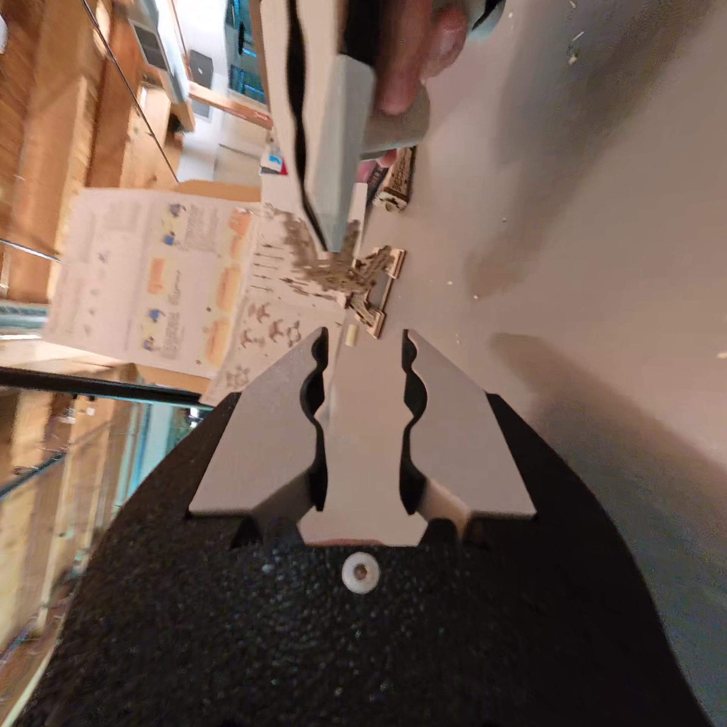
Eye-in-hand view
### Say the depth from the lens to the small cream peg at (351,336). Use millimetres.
360 mm

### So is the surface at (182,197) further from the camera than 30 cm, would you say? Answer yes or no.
yes

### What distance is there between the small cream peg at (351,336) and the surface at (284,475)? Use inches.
11.6 in

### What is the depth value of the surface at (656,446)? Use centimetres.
8.5 cm

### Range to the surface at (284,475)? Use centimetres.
7.0 cm

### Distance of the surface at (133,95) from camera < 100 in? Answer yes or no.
no

